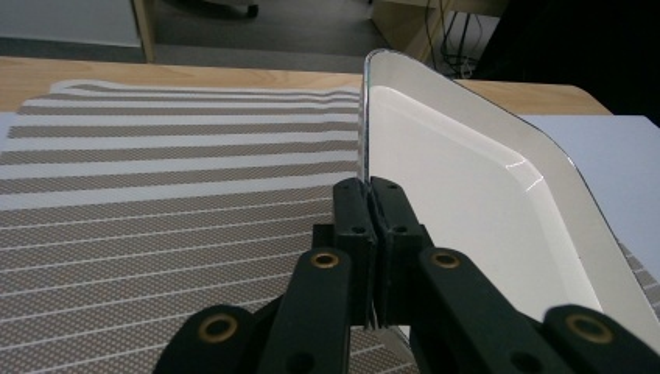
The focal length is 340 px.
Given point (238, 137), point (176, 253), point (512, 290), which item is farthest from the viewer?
point (238, 137)

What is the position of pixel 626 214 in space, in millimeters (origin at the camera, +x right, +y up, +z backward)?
(278, -26, -315)

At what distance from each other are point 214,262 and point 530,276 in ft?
0.560

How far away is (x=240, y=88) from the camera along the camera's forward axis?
1.090 feet

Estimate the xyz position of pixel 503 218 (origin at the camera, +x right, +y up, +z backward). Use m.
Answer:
(0.095, -0.018, -0.185)

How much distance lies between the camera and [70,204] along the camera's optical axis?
0.642 ft

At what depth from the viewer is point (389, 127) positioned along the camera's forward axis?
18.8cm

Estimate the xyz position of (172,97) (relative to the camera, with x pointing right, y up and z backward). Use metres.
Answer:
(-0.134, 0.075, -0.283)

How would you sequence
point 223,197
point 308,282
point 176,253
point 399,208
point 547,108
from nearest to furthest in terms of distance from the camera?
point 308,282
point 399,208
point 176,253
point 223,197
point 547,108

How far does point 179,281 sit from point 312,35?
163.4 cm

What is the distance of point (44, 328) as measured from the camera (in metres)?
0.155

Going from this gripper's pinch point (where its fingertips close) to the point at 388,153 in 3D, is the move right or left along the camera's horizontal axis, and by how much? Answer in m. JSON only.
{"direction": "right", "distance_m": 0.021}

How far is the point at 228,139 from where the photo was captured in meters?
0.257

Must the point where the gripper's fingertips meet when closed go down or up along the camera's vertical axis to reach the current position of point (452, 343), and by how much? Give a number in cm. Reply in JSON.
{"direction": "down", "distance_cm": 1.9}

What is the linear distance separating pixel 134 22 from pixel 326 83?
1.074 meters

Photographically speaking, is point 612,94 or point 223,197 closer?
point 223,197

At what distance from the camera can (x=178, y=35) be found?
1.367m

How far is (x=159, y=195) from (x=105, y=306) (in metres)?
0.071

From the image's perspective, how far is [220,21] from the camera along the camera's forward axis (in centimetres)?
150.5

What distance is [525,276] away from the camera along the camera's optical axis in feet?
0.562

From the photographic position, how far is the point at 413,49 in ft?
5.170

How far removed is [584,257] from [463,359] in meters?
0.183

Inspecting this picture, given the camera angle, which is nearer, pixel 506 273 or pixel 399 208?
pixel 399 208

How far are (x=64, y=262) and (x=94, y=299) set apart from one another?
0.028 m

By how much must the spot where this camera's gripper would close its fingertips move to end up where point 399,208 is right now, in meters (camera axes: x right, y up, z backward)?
(0.008, 0.002, 0.027)

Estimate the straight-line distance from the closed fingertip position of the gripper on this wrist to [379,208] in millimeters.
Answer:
25

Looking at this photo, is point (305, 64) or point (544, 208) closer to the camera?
point (544, 208)
